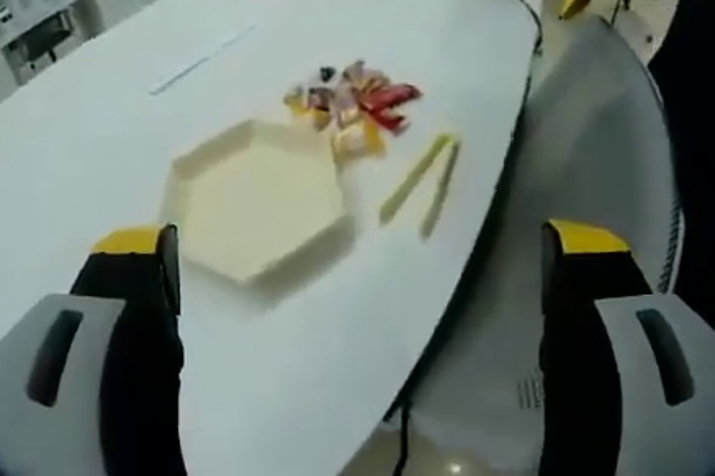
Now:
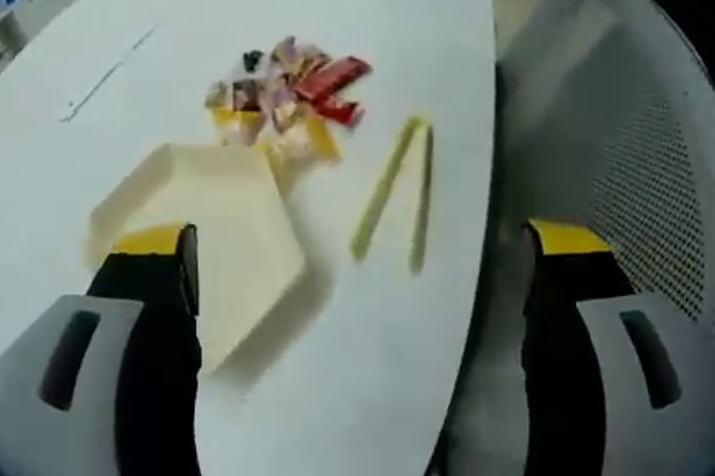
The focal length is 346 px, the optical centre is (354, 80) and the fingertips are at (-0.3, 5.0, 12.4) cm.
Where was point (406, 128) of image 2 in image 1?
[439, 140]
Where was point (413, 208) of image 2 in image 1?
[431, 194]
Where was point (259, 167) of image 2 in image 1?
[323, 149]
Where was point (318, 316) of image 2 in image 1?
[340, 260]
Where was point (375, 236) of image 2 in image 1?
[400, 210]
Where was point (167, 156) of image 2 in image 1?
[248, 129]
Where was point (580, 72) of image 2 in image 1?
[580, 126]
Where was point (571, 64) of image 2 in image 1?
[574, 118]
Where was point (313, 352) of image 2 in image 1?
[331, 287]
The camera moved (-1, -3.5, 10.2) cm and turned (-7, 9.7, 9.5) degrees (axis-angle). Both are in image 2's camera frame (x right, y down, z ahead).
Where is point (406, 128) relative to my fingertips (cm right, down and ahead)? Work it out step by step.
Match in image 1: (439, 140)
Lens distortion: small
Without the rotation = (439, 140) rotated by (7, -9.7, -9.5) degrees = (383, 87)
Parallax in y = 87 − 128 = -41 px
Pixels from centre = 87 − 80 = 7 px
Depth = (focal length × move down − pixels from centre × move ahead) / parallax = (346 × (-3.5) − 7 × 10.2) / (-41) = (-1211 − 71.4) / (-41) = -1282.4 / (-41) = 31.3 cm
Right of the camera = (x − centre x) × depth / focal length = (406 − 354) × 31.3 / 346 = 4.7 cm
Down from the camera = (y − centre y) × depth / focal length = (128 − 80) × 31.3 / 346 = 4.3 cm
From the fingertips = (right, down, depth) − fingertips = (4.7, 4.3, 31.3) − (-0.3, 5.0, 12.4) = (5.0, -0.7, 18.9) cm
Between the fingers? no
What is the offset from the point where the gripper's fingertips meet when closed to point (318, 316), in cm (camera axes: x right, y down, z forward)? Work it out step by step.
Match in image 1: (340, 260)
Lens distortion: too large to triangulate
Estimated depth ≈ 20.7 cm
Right of the camera ≈ -2.7 cm
Down from the camera ≈ 17.1 cm
From the fingertips = (right, down, depth) − fingertips = (-2.7, 17.1, 20.7) − (-0.3, 5.0, 12.4) = (-2.4, 12.1, 8.3) cm
Between the fingers? no
